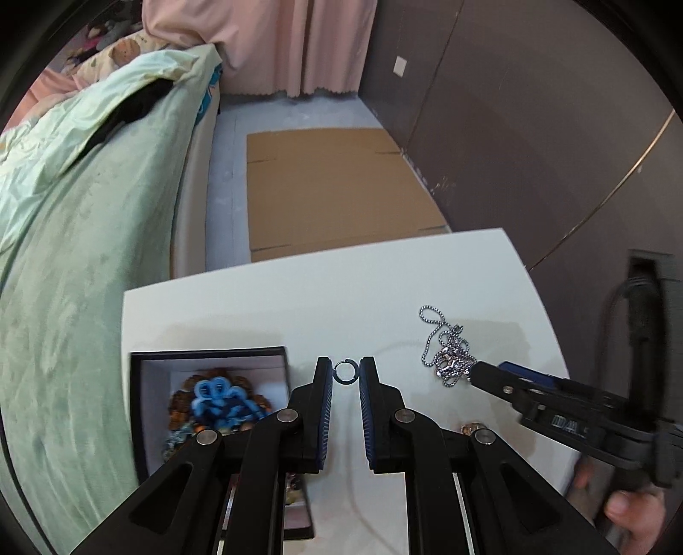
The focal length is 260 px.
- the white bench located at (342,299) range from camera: 22.1 cm
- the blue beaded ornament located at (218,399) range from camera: 14.3 cm
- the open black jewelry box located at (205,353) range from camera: 13.3 cm
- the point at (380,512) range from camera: 14.9 cm
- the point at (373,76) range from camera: 104.3 cm
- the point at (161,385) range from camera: 14.7 cm
